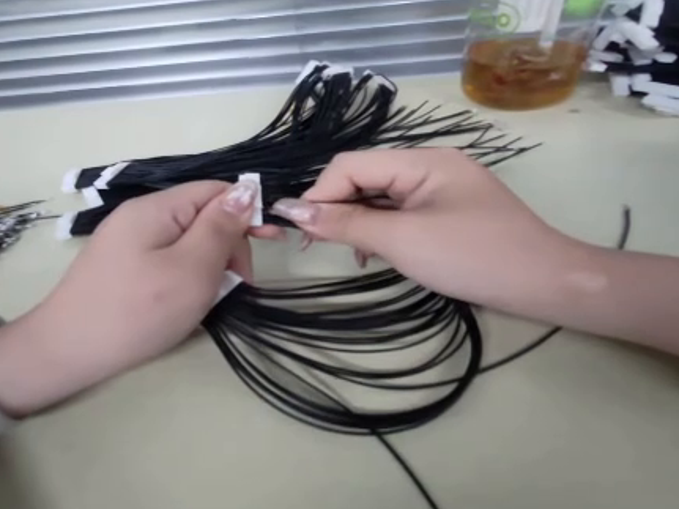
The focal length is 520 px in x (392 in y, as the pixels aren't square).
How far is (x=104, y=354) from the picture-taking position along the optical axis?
0.175 metres

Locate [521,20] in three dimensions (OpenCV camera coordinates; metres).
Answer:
(0.111, -0.190, 0.301)

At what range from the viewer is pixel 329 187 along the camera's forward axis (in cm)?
20.5

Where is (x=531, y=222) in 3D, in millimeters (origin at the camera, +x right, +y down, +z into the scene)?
(66, -16, 190)

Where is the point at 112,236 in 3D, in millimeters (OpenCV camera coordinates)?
(-83, -8, 180)

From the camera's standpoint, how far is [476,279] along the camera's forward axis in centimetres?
18.6

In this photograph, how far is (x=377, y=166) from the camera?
0.641 feet

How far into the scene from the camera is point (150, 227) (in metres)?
0.182

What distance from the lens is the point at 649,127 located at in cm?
32.6

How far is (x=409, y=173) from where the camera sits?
192 mm

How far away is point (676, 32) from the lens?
319 mm

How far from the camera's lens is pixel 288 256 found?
25.4 cm
